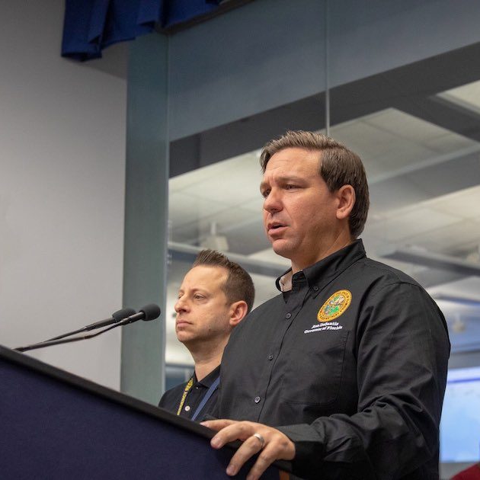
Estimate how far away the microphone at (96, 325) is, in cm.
209.2
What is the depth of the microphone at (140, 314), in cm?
222.7
